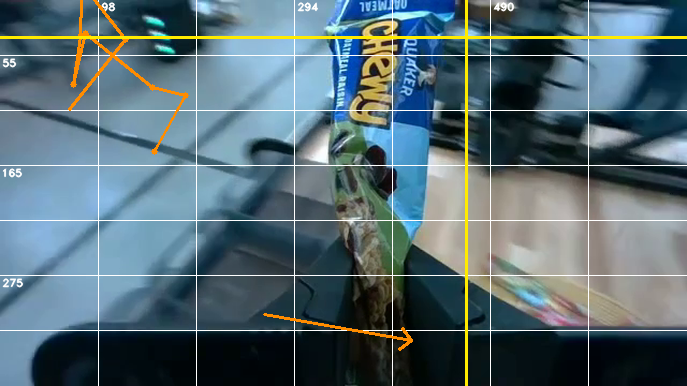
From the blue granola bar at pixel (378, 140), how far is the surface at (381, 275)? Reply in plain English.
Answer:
The actual distance between the blue granola bar at pixel (378, 140) and the surface at (381, 275) is close to 35 millimetres.
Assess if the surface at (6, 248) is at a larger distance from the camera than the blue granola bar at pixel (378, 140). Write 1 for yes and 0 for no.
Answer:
1
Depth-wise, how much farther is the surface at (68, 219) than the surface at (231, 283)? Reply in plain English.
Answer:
The depth offset of the surface at (68, 219) relative to the surface at (231, 283) is 1286 millimetres.
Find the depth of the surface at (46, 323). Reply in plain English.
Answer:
Along the camera's viewing axis, the surface at (46, 323) is 1361 millimetres out.
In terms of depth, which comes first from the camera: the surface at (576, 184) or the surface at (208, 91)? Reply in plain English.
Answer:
Looking at the surface at (576, 184) and the surface at (208, 91), the camera sits closer to the surface at (576, 184).
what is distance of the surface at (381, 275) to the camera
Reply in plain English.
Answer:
The distance between the camera and the surface at (381, 275) comes out to 85 millimetres.
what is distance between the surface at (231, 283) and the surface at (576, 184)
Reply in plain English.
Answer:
Measured point to point, the surface at (231, 283) and the surface at (576, 184) are 610 millimetres apart.
